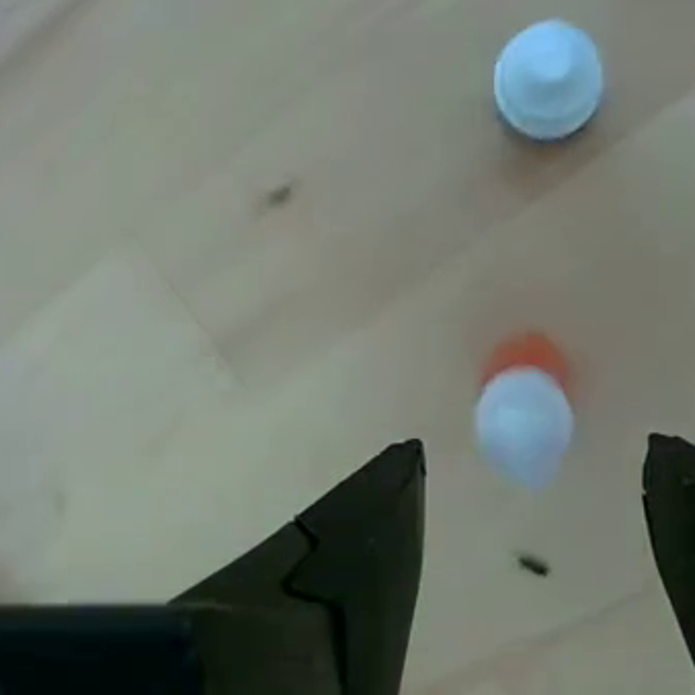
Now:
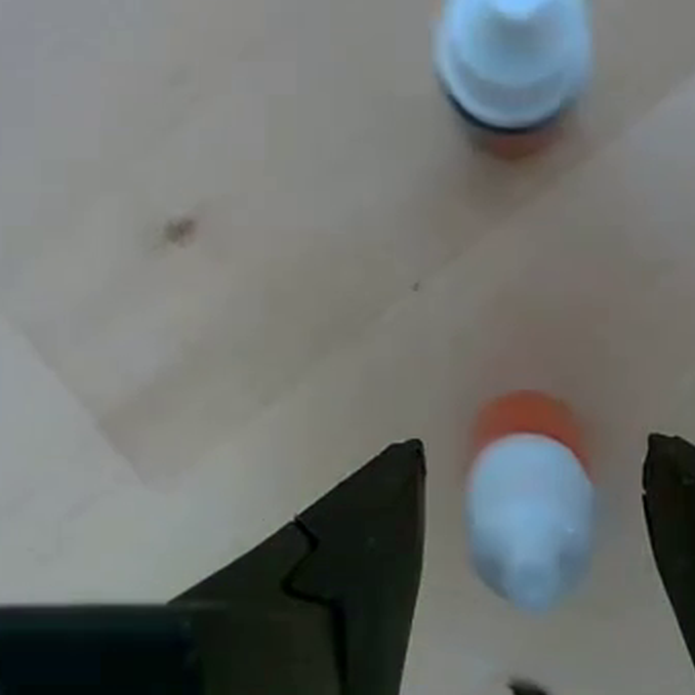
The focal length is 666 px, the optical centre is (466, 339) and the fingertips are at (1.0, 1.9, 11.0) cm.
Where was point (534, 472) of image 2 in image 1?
[534, 389]
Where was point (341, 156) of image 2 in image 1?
[408, 147]
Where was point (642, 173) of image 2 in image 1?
[643, 169]
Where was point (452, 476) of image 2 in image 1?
[472, 396]
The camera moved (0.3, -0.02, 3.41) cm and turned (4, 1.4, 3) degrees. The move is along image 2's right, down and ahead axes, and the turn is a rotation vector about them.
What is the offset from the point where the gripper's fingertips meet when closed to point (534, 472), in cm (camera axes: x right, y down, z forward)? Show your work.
Match in image 1: (534, 389)
Lens distortion: small
Corrected for the turn = (534, 389) rotated by (-4, -1.4, -3) degrees = (522, 433)
Parallax in y = 433 − 472 = -39 px
Pixels from centre = 433 − 339 = 94 px
Depth = (focal length × move down − pixels from centre × move ahead) ÷ parallax = (666 × (-0.02) − 94 × 3.41) ÷ (-39) = (-13.32 − 320.54) ÷ (-39) = -333.86 ÷ (-39) = 8.6 cm
Right of the camera = (x − centre x) × depth ÷ focal length = (534 − 466) × 8.6 ÷ 666 = 0.9 cm
Down from the camera = (y − centre y) × depth ÷ focal length = (472 − 339) × 8.6 ÷ 666 = 1.7 cm
Offset = (right, down, depth) − fingertips = (0.9, 1.7, 8.6) − (1.0, 1.9, 11.0) = (-0.1, -0.2, -2.4) cm
Between the fingers? yes
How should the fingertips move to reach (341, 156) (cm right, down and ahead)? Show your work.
Match in image 1: (408, 147)
Lens distortion: small
Corrected for the turn = (408, 147) rotated by (-4, -1.4, -3) degrees = (384, 200)
Parallax in y = 200 − 156 = 44 px
Pixels from centre = 200 − 339 = -139 px
Depth = (focal length × move down − pixels from centre × move ahead) ÷ parallax = (666 × (-0.02) − (-139) × 3.41) ÷ 44 = (-13.32 − (-473.99)) ÷ 44 = 460.67 ÷ 44 = 10.5 cm
Right of the camera = (x − centre x) × depth ÷ focal length = (341 − 466) × 10.5 ÷ 666 = -2.0 cm
Down from the camera = (y − centre y) × depth ÷ focal length = (156 − 339) × 10.5 ÷ 666 = -2.9 cm
Offset = (right, down, depth) − fingertips = (-2.0, -2.9, 10.5) − (1.0, 1.9, 11.0) = (-3.0, -4.8, -0.5) cm
Between the fingers? no
